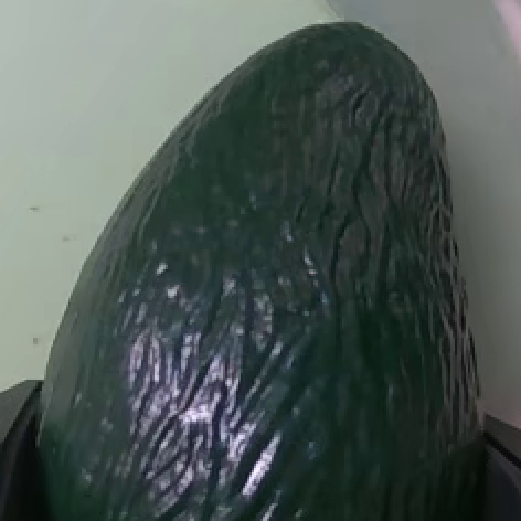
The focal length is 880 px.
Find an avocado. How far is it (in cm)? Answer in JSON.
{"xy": [263, 411], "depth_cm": 9.1}
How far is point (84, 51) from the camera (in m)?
0.15
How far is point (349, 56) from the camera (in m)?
0.11
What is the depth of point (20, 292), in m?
0.16
